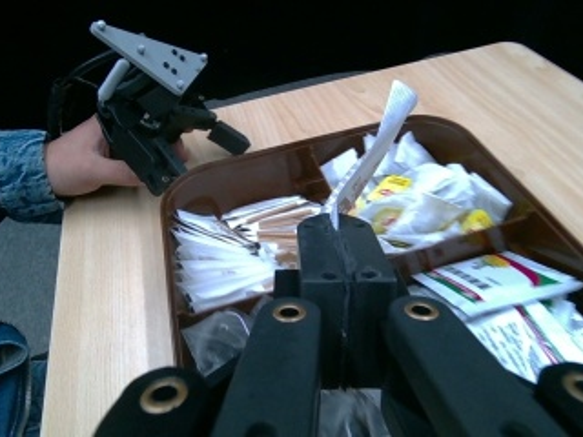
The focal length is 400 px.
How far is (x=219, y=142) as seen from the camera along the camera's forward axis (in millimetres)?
403

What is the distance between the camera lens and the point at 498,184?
297 mm

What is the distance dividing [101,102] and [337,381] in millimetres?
310

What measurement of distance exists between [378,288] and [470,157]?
0.913 feet

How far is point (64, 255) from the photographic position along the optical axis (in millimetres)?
351

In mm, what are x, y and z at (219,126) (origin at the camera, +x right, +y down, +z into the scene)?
(-71, -91, 394)

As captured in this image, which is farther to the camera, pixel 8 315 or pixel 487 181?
pixel 8 315

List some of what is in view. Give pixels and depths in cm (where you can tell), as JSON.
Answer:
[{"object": "thin white packet", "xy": [385, 132]}, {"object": "brown divided tray", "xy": [214, 182], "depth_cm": 32.8}]

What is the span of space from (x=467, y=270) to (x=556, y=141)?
0.758 ft

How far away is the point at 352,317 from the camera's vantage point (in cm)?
7.9

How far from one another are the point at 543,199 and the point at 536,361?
195mm

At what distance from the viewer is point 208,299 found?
249mm

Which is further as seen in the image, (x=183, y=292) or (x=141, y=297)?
(x=141, y=297)

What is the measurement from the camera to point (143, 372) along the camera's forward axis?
277mm

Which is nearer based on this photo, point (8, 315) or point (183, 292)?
point (183, 292)

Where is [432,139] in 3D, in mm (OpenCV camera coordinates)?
(124, -70, 345)

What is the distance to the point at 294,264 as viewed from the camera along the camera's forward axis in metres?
0.266

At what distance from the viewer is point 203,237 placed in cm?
29.1
